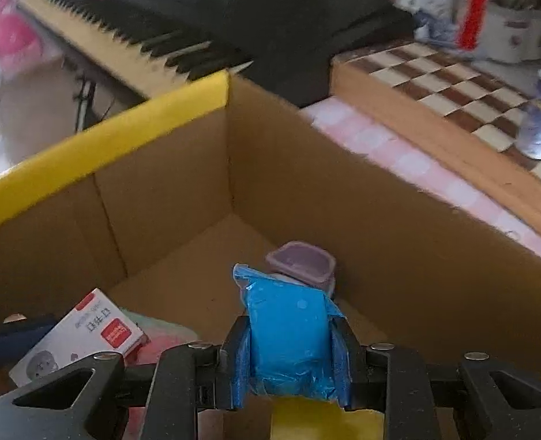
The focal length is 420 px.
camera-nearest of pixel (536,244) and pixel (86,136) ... pixel (86,136)
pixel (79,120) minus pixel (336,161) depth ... 36.9 inches
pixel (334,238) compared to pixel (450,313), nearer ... pixel (450,313)
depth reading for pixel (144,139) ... 8.9 inches
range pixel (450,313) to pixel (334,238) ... 3.0 inches
